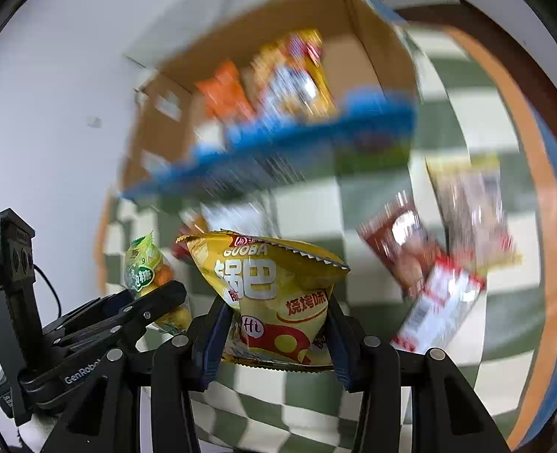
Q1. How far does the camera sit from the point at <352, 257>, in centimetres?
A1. 23.3

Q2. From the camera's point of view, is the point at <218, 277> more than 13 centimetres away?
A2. Nope

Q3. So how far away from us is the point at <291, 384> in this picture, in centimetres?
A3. 24.8

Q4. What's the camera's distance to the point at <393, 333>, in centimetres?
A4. 20.1

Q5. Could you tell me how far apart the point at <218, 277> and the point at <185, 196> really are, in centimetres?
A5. 25.6

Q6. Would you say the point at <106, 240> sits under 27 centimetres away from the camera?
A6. Nope

